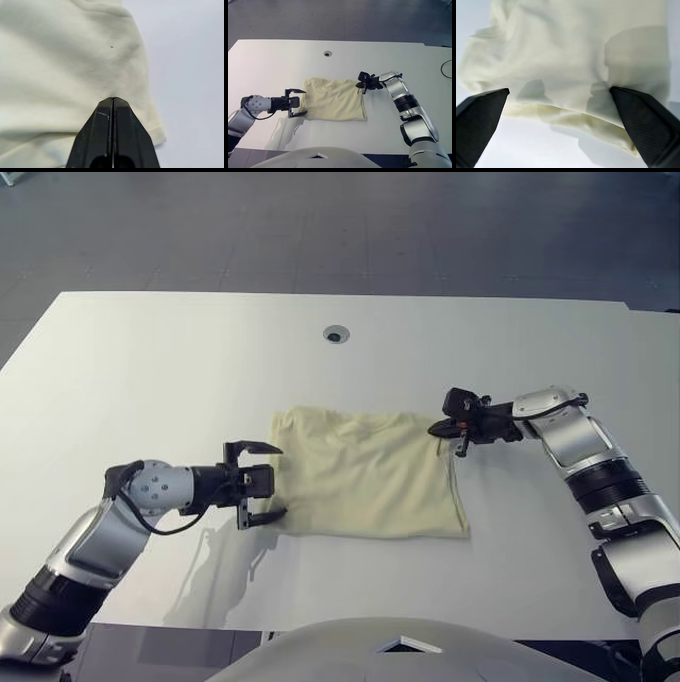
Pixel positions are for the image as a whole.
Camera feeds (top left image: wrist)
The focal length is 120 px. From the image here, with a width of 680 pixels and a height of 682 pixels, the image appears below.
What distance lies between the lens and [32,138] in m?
0.09

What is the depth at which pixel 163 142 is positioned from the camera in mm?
96

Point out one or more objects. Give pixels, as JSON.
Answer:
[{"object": "fabric", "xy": [45, 57]}]

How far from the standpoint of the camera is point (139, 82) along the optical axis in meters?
0.10

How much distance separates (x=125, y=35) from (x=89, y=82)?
5.0cm

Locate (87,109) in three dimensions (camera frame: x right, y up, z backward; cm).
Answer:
(-1.8, -1.9, -9.1)

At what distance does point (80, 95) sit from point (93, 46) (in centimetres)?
4.1

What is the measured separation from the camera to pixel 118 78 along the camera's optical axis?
0.10 m

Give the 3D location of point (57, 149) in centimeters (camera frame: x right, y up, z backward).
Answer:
(-3.7, -4.5, -8.2)

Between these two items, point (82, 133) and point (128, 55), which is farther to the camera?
point (128, 55)

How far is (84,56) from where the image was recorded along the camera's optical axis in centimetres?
10.1

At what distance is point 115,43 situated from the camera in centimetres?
10.7

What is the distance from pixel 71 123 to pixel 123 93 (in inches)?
1.77

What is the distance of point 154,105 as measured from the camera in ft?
0.33

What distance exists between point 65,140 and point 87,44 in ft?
0.24

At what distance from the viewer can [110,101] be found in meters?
0.08
